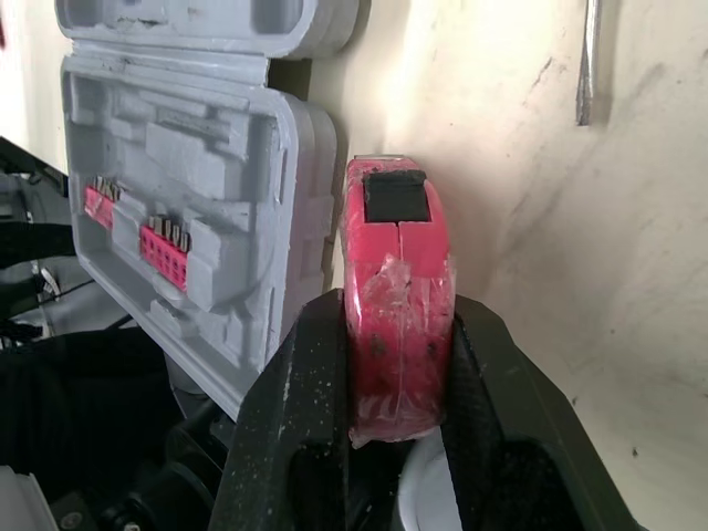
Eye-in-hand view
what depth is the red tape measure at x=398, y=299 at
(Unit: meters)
~0.073 metres
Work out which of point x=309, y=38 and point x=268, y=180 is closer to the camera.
point x=309, y=38
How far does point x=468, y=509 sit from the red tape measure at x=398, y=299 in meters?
~0.034 metres
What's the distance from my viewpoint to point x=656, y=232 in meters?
~0.085 metres
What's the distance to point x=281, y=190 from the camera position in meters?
~0.120 metres
